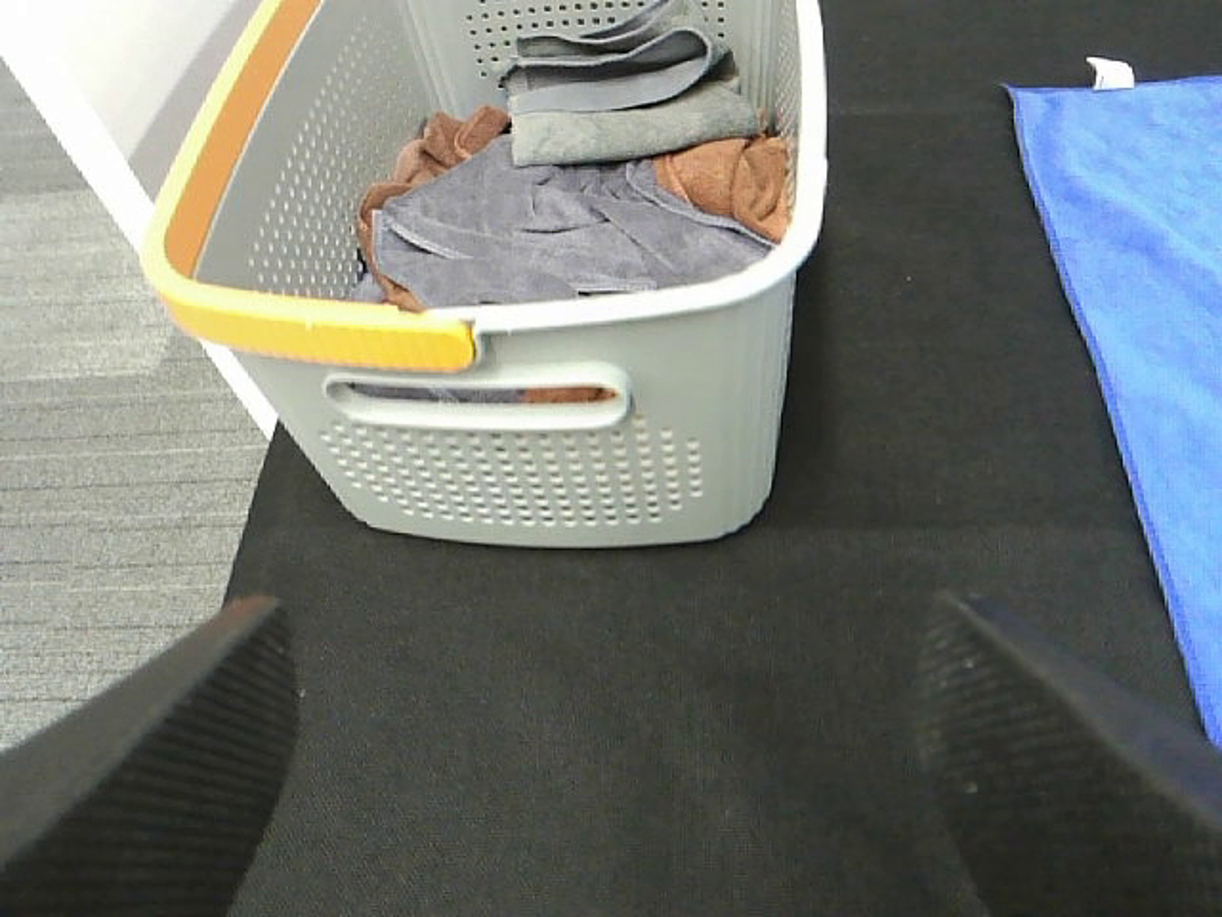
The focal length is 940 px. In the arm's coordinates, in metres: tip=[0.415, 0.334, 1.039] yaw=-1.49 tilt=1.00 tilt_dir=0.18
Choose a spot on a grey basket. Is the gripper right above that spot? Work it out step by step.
Grey basket: pixel (575, 461)
Going straight down, the gripper lands: below the image
Gap right in the image ≈ -0.041 m
Gap up in the image ≈ 0.176 m
Image right, in the arm's axes = (cos(yaw), sin(yaw)) = (cos(-1.49), sin(-1.49)) = (0.081, -0.997)
Image up, in the arm's axes = (-sin(yaw), cos(yaw)) = (0.997, 0.081)
Move = gap right · image right + gap up · image up = -0.041 · (0.081, -0.997) + 0.176 · (0.997, 0.081) = (0.172, 0.055) m
Goal = tip + move = (0.415, 0.334) + (0.172, 0.055) = (0.587, 0.389) m
Distance to move = √(0.172² + 0.055²) = 0.181 m
Lined up (within 0.02 m)? 0.181 ≥ 0.02, so no
